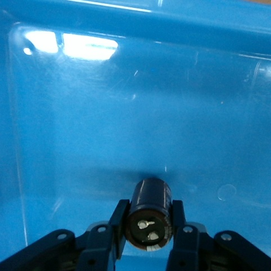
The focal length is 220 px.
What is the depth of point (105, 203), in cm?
18.6
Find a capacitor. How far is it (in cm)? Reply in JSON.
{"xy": [149, 210], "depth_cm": 12.4}
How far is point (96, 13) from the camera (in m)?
0.12
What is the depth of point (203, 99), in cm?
15.8
